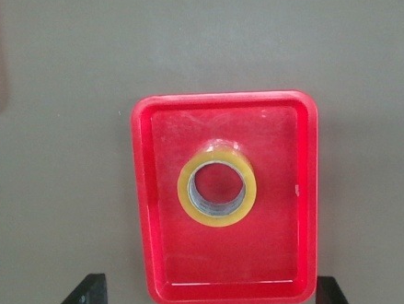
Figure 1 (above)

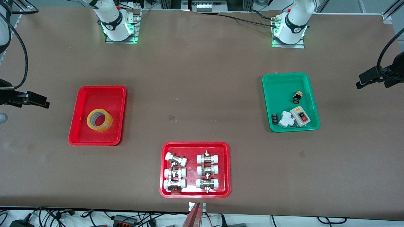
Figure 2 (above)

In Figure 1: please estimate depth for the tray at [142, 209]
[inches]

Around 22 inches

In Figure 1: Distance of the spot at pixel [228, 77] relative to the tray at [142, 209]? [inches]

Around 9 inches

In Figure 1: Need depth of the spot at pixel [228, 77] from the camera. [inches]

Around 21 inches

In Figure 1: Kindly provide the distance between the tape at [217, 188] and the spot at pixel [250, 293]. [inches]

Around 7 inches

